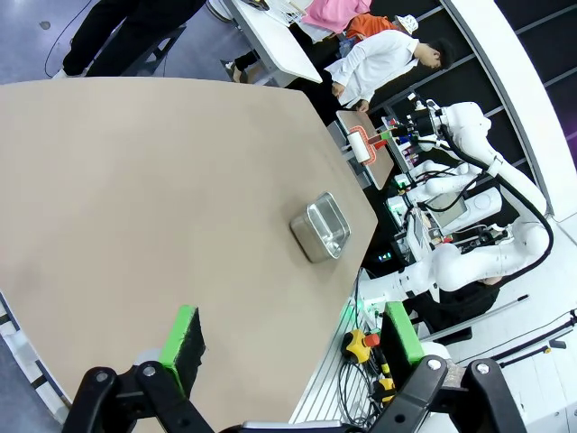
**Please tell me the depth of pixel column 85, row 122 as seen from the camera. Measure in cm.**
36.5 centimeters

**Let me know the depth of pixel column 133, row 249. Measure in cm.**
36.3 centimeters

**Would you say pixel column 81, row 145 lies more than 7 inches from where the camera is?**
yes

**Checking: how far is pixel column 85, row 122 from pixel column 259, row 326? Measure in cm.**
38.8 centimeters

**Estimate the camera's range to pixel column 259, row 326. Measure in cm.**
48.3 centimeters

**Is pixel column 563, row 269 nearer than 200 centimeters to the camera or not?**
no

